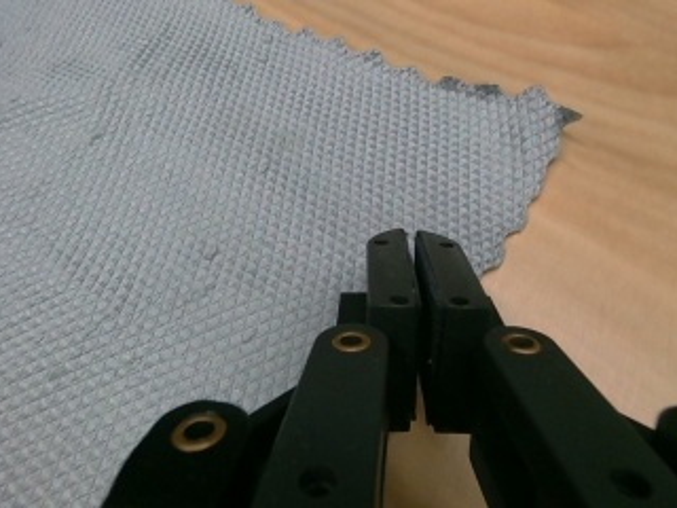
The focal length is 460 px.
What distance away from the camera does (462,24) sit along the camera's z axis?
0.162 meters

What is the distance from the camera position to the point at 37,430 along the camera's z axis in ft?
0.293

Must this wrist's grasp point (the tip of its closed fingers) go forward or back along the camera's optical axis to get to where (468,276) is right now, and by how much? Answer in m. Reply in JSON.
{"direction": "back", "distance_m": 0.030}

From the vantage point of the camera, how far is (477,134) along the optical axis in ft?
0.445

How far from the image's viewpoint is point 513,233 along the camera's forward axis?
0.118 metres

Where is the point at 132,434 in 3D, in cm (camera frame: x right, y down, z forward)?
(-3.8, 3.4, 8.8)

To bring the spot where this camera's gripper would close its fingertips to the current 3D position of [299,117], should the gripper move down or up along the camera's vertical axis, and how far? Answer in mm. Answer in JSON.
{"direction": "up", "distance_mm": 49}

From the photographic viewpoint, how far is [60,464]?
8.6 cm

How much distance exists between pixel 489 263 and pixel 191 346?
0.072 m

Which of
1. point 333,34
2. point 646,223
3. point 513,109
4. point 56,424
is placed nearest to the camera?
point 56,424

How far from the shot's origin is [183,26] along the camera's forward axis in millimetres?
171

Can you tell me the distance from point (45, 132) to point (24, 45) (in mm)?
49

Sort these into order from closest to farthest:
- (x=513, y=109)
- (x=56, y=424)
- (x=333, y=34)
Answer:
(x=56, y=424) → (x=513, y=109) → (x=333, y=34)

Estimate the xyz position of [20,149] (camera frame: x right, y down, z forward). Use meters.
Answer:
(-0.097, -0.032, 0.147)

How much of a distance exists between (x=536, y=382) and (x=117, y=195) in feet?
0.401

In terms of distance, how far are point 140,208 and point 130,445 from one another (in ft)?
0.225

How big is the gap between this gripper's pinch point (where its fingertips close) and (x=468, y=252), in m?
0.019

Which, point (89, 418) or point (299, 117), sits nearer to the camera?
point (89, 418)

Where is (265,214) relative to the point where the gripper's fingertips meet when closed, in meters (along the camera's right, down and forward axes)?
(-0.036, -0.017, 0.010)

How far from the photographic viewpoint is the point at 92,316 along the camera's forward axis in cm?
10.0

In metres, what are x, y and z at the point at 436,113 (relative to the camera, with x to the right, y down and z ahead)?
(0.031, -0.044, 0.141)

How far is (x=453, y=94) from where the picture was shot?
145 millimetres

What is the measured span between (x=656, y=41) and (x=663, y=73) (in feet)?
0.055

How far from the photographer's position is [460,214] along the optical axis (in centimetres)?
12.2

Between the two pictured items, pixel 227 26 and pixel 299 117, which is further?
pixel 227 26

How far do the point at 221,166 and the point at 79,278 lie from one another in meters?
0.050

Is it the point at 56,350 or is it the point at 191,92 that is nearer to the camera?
the point at 56,350
